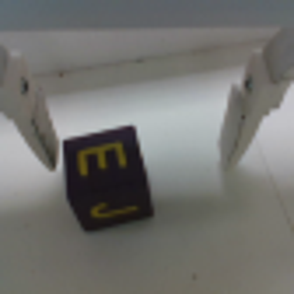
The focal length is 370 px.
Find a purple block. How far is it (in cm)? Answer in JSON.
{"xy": [110, 180], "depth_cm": 15.0}
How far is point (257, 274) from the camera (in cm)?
15.7
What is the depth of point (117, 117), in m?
0.21
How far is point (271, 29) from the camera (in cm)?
24.2
